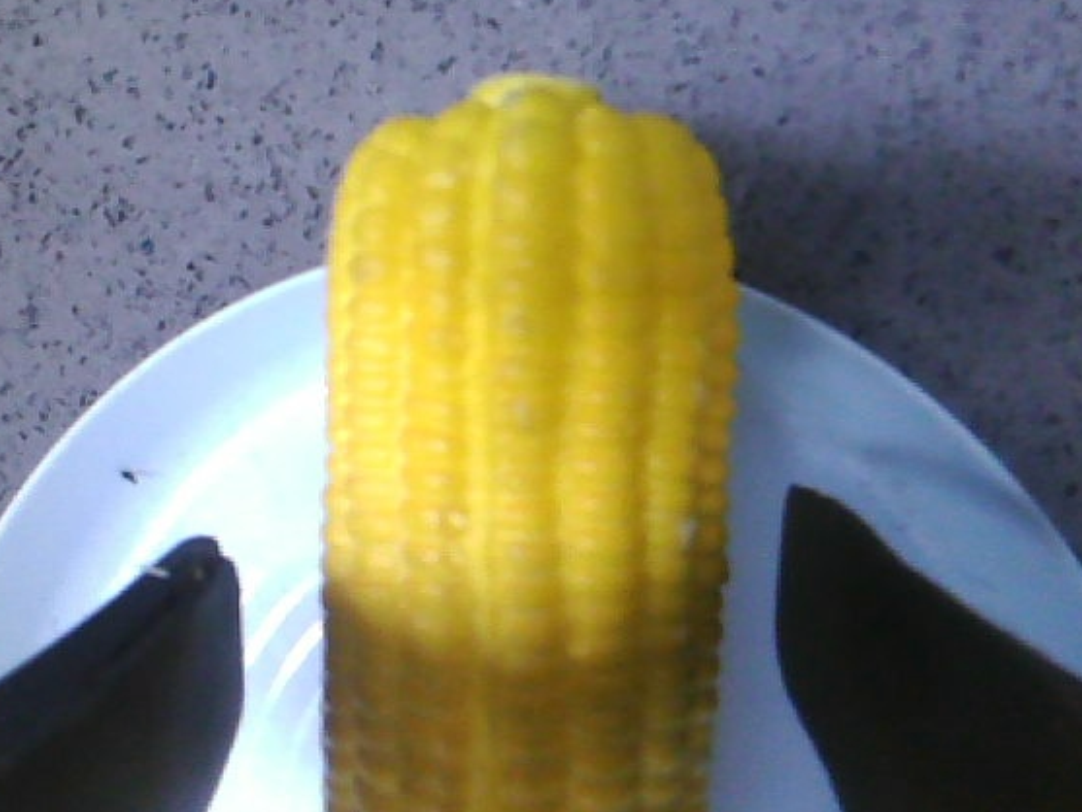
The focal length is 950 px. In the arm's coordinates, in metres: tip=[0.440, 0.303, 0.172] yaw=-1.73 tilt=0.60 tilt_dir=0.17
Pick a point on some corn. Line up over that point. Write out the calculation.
Corn: pixel (533, 457)
Spot straight below the gripper: (521, 599)
Offset right in the picture ~ 0.006 m
Offset up in the picture ~ 0.015 m
Picture right, in the arm's axes = (cos(yaw), sin(yaw)) = (cos(-1.73), sin(-1.73)) = (-0.159, -0.987)
Picture up, in the arm's axes = (-sin(yaw), cos(yaw)) = (0.987, -0.159)
Move = offset right * picture right + offset up * picture up = 0.006 * (-0.159, -0.987) + 0.015 * (0.987, -0.159) = (0.014, -0.008) m
New position = tip + move = (0.440, 0.303) + (0.014, -0.008) = (0.454, 0.295) m
Distance to move = sqrt(0.014**2 + (-0.008)**2) = 0.016 m
Lined up to begin with (within 0.02 m)? 0.016 < 0.02, so yes
